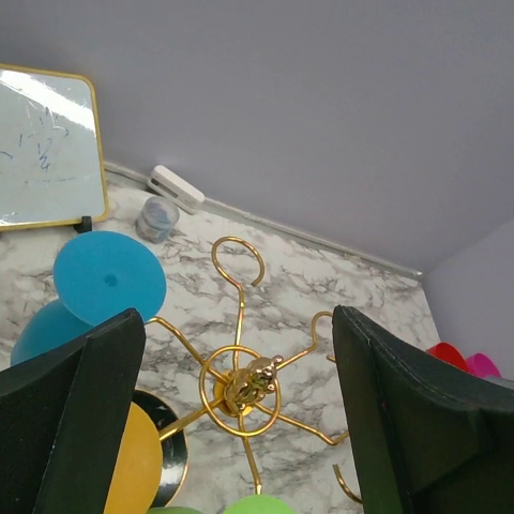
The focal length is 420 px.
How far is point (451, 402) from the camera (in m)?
0.07
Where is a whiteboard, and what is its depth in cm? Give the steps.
Location: (8, 157)
Endpoints: (9, 67), (9, 228)
Span in pixels = 228 - 67 = 161 px
Physical span ~ 20.8 cm
Distance from the camera = focal length * physical span / span in pixels = 420 * 20.8 / 161 = 54.3 cm
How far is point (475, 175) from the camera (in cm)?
84.1
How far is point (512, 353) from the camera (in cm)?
90.0
